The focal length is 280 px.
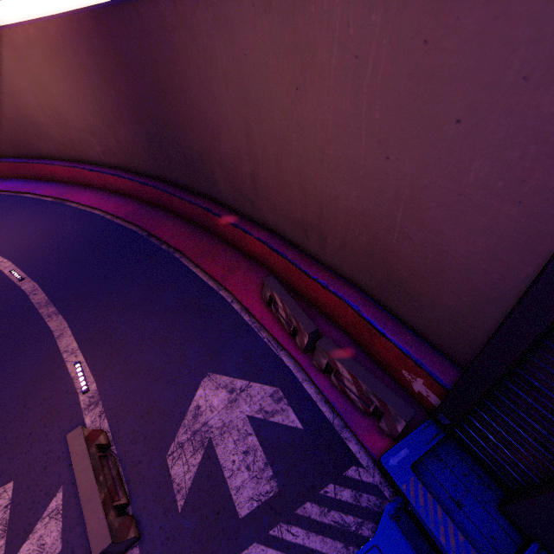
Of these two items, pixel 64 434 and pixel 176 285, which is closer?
pixel 64 434

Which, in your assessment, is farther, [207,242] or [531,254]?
[207,242]

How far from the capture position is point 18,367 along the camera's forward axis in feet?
27.8

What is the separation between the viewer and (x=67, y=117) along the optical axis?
1507 centimetres

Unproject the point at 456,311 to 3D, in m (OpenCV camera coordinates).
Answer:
(3.31, 0.63, 5.11)

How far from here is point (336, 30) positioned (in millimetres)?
4551

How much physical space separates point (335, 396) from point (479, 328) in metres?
3.49

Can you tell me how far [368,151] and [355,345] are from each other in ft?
16.3

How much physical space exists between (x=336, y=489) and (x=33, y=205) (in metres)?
21.4

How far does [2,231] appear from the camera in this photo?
14867 millimetres

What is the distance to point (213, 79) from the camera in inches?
305

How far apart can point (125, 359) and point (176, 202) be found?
7711 mm

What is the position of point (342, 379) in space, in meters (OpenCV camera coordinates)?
(1.56, 2.46, 6.63)

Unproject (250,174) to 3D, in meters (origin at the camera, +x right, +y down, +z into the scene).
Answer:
(-0.85, -3.30, 8.91)

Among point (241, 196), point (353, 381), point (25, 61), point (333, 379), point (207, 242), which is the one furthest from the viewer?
point (25, 61)

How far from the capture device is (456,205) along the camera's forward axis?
4254 millimetres

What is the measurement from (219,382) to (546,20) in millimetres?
8301

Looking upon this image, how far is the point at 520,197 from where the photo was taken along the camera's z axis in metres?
3.52

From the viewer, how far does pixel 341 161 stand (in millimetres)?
5805

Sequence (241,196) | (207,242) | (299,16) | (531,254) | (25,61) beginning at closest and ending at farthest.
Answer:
(531,254) < (299,16) < (241,196) < (207,242) < (25,61)

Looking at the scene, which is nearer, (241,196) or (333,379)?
(333,379)

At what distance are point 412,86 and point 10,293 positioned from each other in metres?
14.8

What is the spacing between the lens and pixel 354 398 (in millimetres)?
6445
